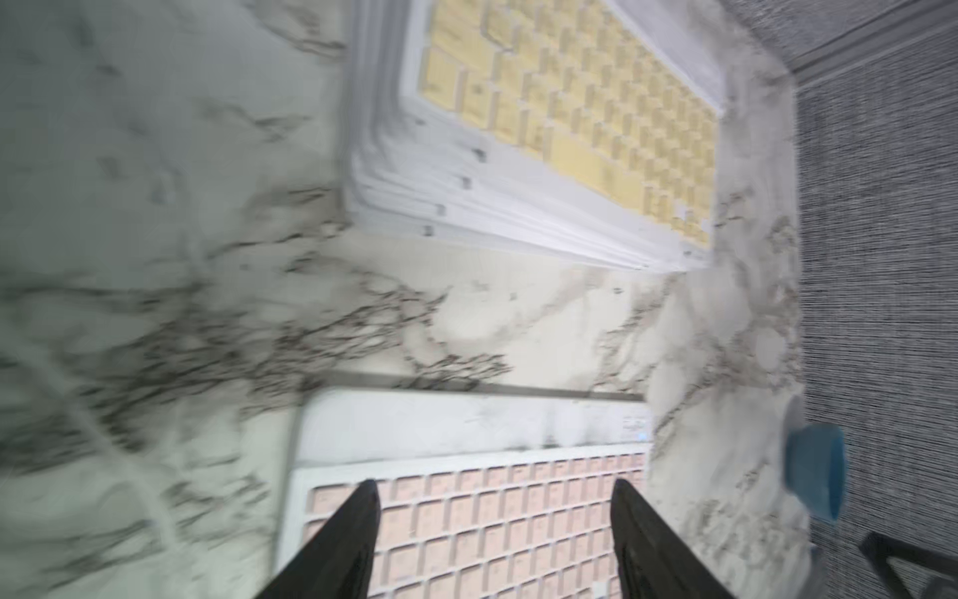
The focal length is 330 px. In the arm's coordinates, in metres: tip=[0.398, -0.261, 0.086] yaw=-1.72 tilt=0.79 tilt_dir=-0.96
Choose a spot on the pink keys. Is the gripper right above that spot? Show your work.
Pink keys: at (493, 529)
Spot straight below the gripper: (395, 428)
Gap right in the image ≈ 0.056 m
Gap up in the image ≈ -0.062 m
Image right, in the arm's axes = (cos(yaw), sin(yaw)) = (cos(-1.72), sin(-1.72)) = (-0.149, -0.989)
Image up, in the arm's axes = (-sin(yaw), cos(yaw)) = (0.989, -0.149)
Move = gap right · image right + gap up · image up = 0.056 · (-0.149, -0.989) + (-0.062) · (0.989, -0.149) = (-0.070, -0.046) m
Target = tip + move = (0.398, -0.261) + (-0.070, -0.046) = (0.328, -0.307) m
Distance to move = √((-0.070)² + (-0.046)²) = 0.084 m
Lined up (within 0.02 m)? 0.084 ≥ 0.02, so no
